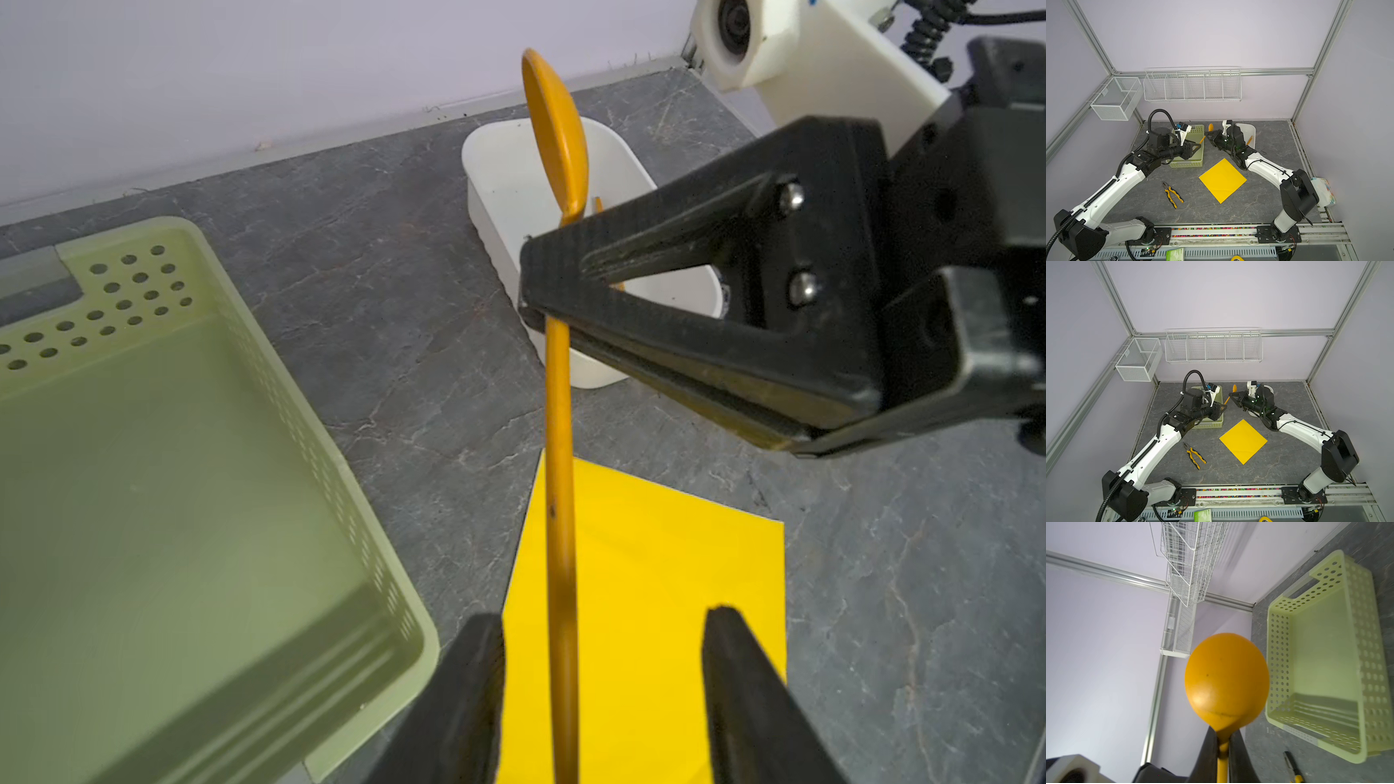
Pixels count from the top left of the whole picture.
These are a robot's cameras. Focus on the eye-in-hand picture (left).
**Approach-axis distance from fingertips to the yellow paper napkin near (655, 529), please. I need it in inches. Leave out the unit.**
9.3

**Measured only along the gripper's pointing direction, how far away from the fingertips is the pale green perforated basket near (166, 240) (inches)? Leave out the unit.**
10.1

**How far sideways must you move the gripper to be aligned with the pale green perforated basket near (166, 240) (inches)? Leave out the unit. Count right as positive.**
-10.0

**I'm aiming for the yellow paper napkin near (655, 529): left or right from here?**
right

